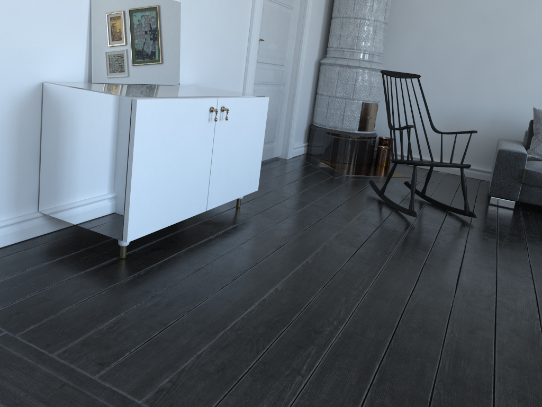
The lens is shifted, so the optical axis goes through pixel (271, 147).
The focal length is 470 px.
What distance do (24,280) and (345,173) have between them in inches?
125

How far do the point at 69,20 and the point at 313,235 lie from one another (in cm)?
170

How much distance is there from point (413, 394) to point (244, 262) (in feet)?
3.25

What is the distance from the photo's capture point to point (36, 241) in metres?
2.16

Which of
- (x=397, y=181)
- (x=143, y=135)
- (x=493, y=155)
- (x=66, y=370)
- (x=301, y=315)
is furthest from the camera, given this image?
(x=493, y=155)

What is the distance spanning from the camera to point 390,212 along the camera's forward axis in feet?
11.0

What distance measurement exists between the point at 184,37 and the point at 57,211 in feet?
4.48

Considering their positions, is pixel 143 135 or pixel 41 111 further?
pixel 41 111

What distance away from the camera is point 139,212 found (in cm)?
202

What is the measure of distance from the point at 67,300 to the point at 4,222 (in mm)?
589

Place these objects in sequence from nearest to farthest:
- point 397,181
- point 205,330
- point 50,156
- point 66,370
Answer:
point 66,370, point 205,330, point 50,156, point 397,181

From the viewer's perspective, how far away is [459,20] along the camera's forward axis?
4940 millimetres

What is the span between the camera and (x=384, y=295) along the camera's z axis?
2052 mm

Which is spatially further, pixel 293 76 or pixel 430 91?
pixel 430 91

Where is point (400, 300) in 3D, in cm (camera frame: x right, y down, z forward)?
(56, 66, 203)

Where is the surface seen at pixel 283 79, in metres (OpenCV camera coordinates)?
(0.13, -0.67, 4.56)

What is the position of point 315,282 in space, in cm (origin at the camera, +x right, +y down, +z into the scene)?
(20, 60, 210)

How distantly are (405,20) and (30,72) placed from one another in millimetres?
4180

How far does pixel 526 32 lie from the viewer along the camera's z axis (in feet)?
15.4

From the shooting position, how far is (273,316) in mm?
1769

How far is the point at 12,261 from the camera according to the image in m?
1.95

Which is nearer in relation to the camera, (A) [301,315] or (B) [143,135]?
(A) [301,315]

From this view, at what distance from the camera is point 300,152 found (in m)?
5.13
